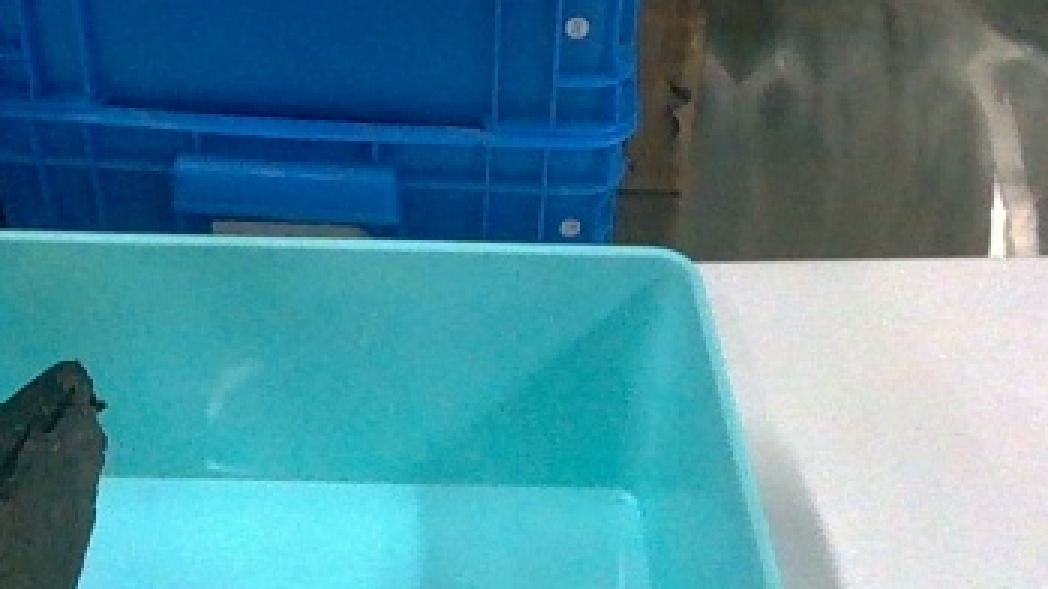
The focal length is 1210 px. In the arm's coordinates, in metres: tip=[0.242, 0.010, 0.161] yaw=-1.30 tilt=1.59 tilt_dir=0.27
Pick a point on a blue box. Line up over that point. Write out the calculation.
Blue box: at (716, 389)
Where the gripper would land: below the image
Offset right in the image ≈ 0.053 m
Offset up in the image ≈ 0.180 m
Image right, in the arm's axes = (cos(yaw), sin(yaw)) = (cos(-1.30), sin(-1.30)) = (0.267, -0.964)
Image up, in the arm's axes = (-sin(yaw), cos(yaw)) = (0.964, 0.267)
Move = offset right * image right + offset up * image up = 0.053 * (0.267, -0.964) + 0.180 * (0.964, 0.267) = (0.188, -0.003) m
Target = tip + move = (0.242, 0.010) + (0.188, -0.003) = (0.430, 0.007) m
Distance to move = sqrt(0.188^2 + (-0.003)^2) = 0.188 m
Lined up before the move (within 0.02 m)? 0.188 >= 0.02, so no
